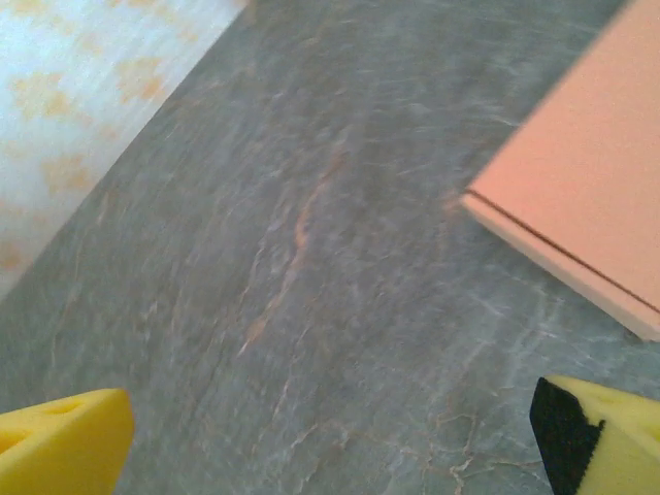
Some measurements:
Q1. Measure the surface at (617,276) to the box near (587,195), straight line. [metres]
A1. About 0.038 metres apart.

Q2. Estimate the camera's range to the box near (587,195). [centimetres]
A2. Somewhere near 17.9 centimetres.

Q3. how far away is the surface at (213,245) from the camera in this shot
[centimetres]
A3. Depth: 35.4 centimetres.

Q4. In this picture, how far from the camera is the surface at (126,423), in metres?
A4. It's roughly 0.094 metres from the lens.

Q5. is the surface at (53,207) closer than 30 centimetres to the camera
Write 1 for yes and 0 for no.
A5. 0

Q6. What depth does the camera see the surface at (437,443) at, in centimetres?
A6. Somewhere near 21.9 centimetres.

